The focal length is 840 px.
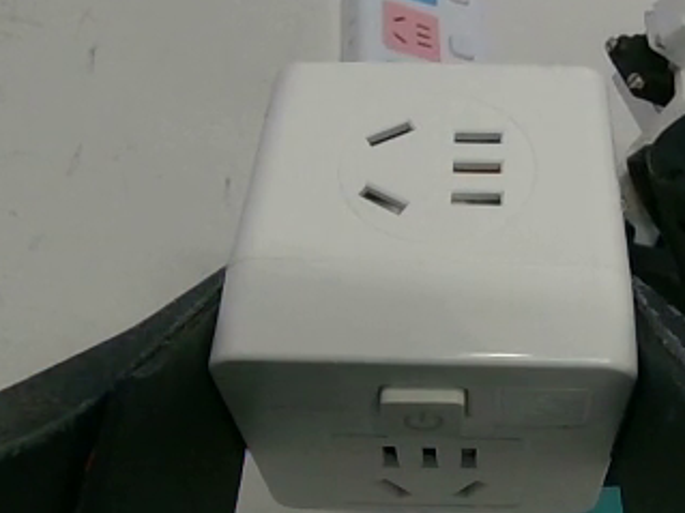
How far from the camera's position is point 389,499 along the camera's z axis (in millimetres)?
148

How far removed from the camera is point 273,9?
0.46 meters

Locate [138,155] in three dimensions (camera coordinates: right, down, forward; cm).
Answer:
(-8.8, -4.5, 38.5)

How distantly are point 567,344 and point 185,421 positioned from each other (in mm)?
50

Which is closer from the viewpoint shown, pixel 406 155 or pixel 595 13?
pixel 406 155

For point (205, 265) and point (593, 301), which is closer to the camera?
point (593, 301)

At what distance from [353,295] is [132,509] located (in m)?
0.04

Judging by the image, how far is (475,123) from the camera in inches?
5.20

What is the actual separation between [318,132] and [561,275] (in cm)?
4.5

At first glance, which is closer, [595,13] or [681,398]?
[681,398]

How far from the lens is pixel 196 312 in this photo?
4.83 inches

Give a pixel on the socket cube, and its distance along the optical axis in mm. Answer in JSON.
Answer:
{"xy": [421, 204], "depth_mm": 125}

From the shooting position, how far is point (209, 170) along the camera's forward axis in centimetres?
39.5

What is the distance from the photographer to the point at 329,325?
0.12 metres

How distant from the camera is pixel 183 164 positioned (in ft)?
1.28

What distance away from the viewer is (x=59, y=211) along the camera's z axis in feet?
1.18

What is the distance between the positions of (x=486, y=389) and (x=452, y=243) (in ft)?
0.07

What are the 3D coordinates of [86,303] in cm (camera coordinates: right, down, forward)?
(-9.8, 1.8, 34.7)
